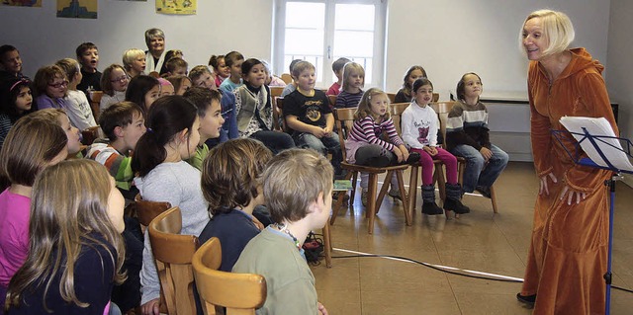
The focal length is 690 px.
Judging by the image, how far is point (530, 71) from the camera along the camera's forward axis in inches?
131

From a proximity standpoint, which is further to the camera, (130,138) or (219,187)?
(130,138)

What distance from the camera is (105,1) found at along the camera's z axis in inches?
318

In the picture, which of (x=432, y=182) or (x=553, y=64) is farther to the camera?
(x=432, y=182)

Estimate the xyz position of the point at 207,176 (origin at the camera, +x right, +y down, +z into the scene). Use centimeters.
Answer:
(-35, 6, 218)

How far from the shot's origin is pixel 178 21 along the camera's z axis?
8094 millimetres

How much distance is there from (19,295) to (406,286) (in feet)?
7.56

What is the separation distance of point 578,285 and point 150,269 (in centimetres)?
189

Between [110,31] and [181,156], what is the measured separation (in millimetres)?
5729

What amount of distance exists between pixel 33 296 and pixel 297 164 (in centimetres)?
77

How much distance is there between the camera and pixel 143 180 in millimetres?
2791

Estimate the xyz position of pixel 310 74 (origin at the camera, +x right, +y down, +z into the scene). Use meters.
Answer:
(-0.05, -0.65, 5.39)

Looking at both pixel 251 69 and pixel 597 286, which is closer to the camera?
pixel 597 286

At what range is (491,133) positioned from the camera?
26.2 feet

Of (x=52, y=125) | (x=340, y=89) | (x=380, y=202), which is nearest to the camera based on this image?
(x=52, y=125)

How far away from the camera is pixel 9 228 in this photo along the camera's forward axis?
2.21 meters

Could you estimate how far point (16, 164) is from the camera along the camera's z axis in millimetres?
2324

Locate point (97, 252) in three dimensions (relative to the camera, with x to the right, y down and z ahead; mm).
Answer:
(-585, 253, 1833)

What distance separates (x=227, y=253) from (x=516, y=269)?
2.45 meters

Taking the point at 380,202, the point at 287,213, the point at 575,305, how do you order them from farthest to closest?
1. the point at 380,202
2. the point at 575,305
3. the point at 287,213

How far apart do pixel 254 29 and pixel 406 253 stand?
15.0 feet

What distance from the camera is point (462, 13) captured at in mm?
7969

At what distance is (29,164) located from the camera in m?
2.34
